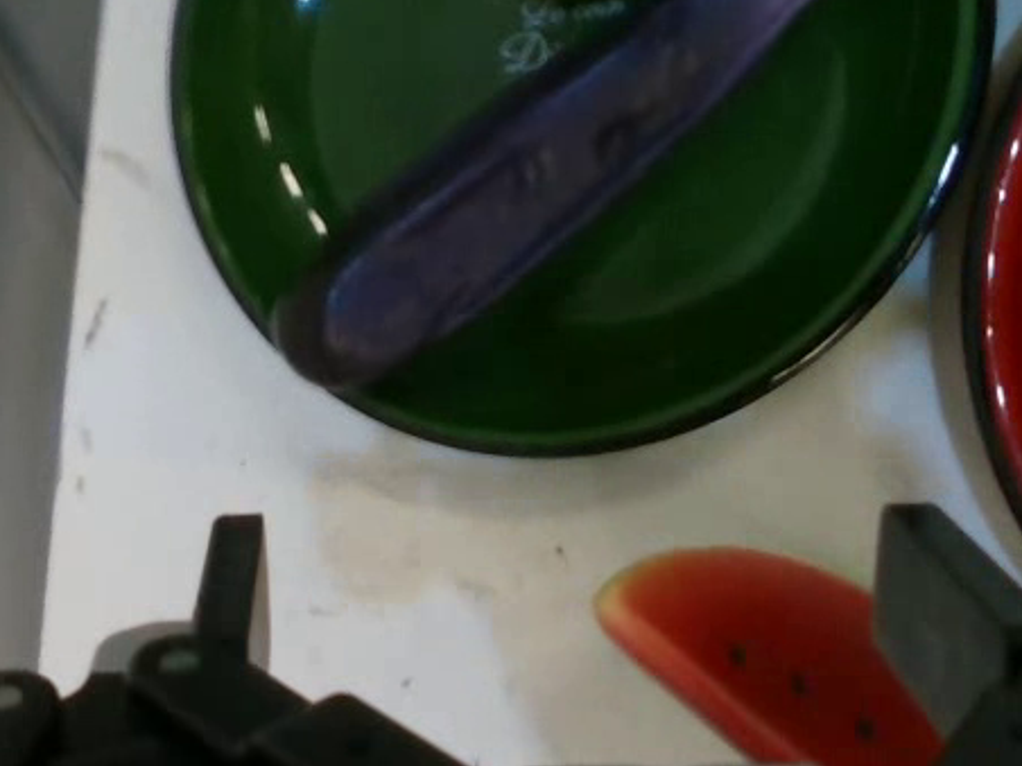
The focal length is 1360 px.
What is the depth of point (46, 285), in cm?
75.1
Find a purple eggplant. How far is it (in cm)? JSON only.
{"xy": [570, 138], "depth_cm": 35.6}
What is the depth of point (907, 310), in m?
0.36
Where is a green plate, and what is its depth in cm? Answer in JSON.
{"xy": [340, 25], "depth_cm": 42.3}
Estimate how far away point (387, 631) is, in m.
0.42
